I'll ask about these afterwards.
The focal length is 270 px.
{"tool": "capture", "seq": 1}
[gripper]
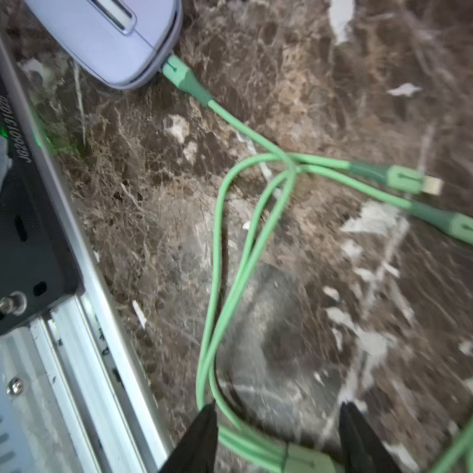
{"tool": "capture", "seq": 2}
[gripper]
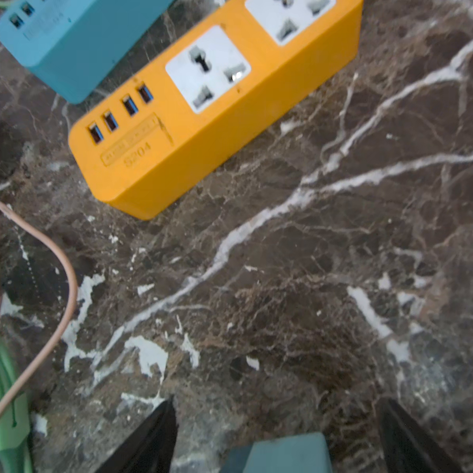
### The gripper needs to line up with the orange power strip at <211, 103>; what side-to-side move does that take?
Left 3.2 cm

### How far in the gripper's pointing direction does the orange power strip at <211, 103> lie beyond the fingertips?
~7.8 cm

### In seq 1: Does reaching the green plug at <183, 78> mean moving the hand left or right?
Left

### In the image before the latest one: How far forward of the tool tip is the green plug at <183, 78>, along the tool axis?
~9.3 cm

